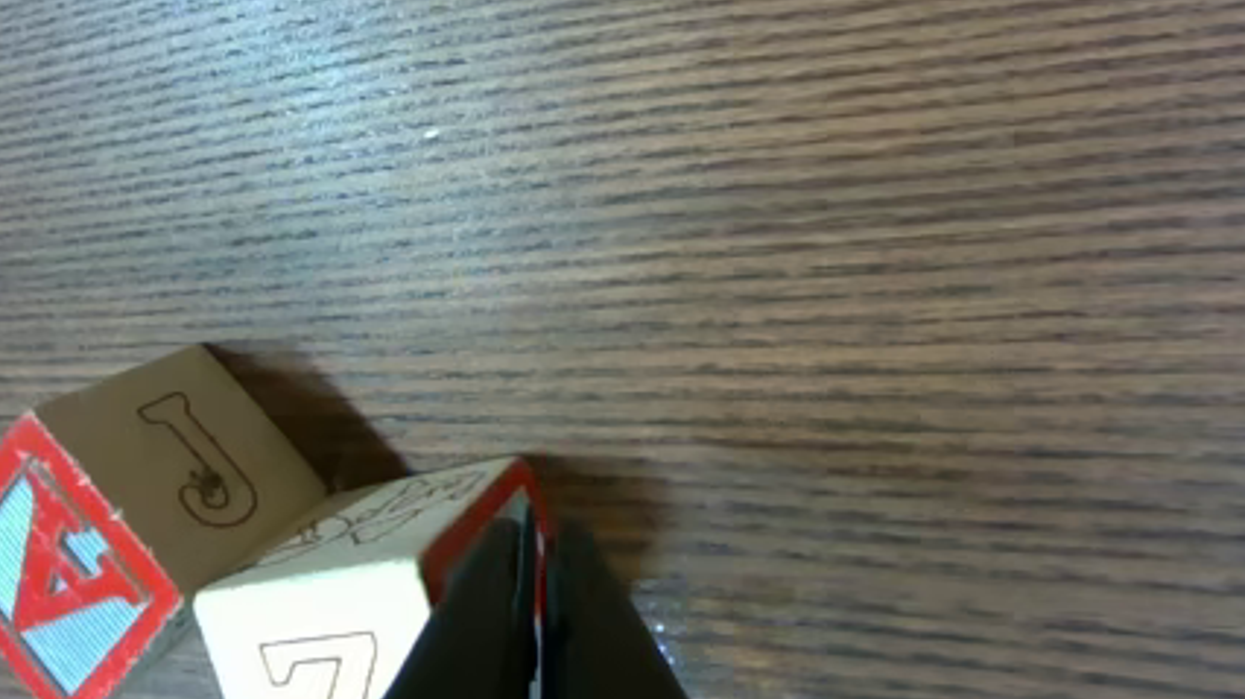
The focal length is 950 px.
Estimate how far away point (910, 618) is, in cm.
10.6
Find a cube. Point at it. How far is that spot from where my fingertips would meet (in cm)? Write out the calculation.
Where the fingertips would meet: at (535, 562), depth ≈ 9.5 cm
Cube: at (147, 481), depth ≈ 11.0 cm
Forward = object depth - fingertip depth = 11.0 - 9.5 = 1.5 cm
Right of the fingertips ≈ -4.5 cm
Down from the fingertips ≈ -0.4 cm
Total distance = √(forward² + right² + down²) = √(1.5² + (-4.5)² + (-0.4)²) = 4.8 cm
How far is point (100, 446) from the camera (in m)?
0.110
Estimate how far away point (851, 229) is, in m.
0.103
